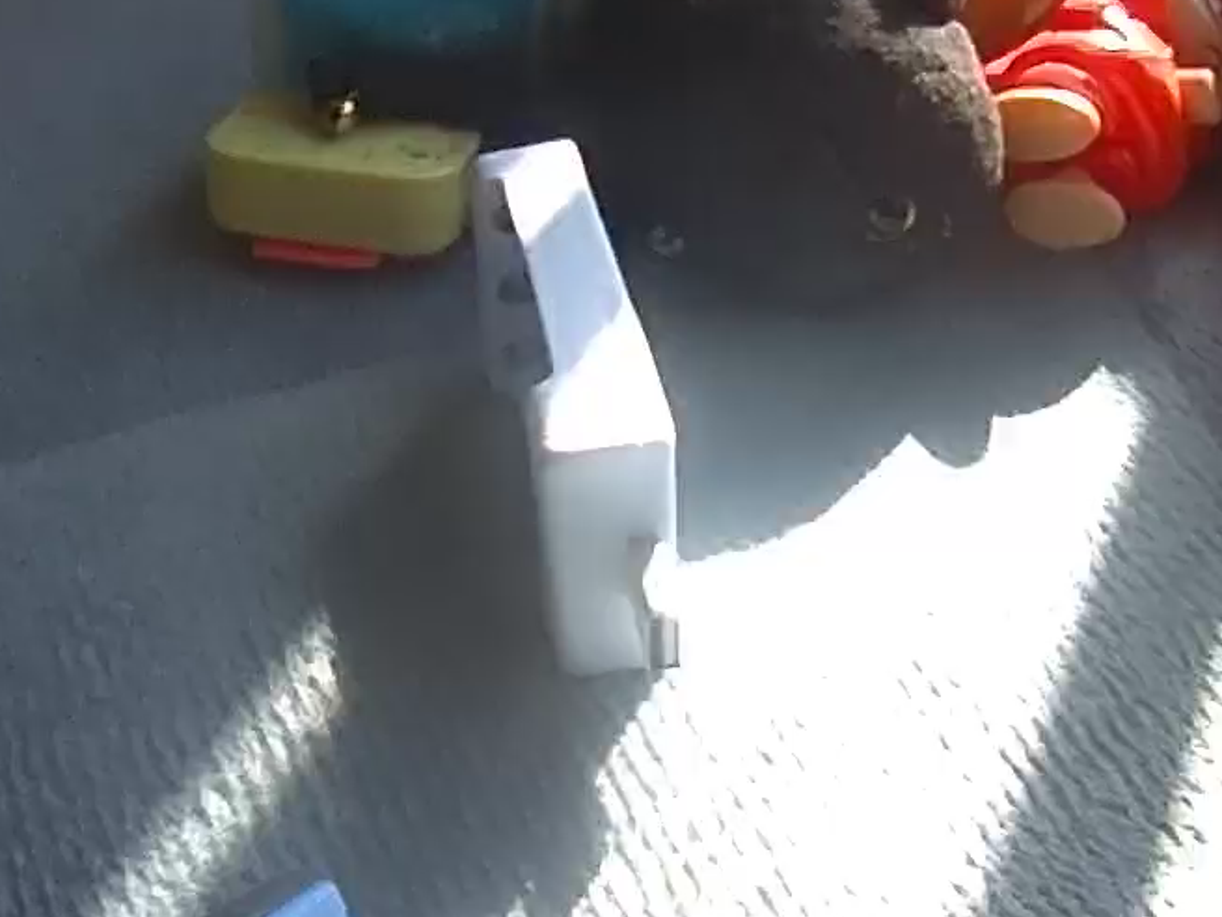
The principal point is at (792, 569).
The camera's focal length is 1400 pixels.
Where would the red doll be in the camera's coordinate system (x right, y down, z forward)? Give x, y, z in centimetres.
(7.0, -9.4, 26.7)
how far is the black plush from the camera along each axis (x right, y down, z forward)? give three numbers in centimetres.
(0.3, -7.6, 24.1)
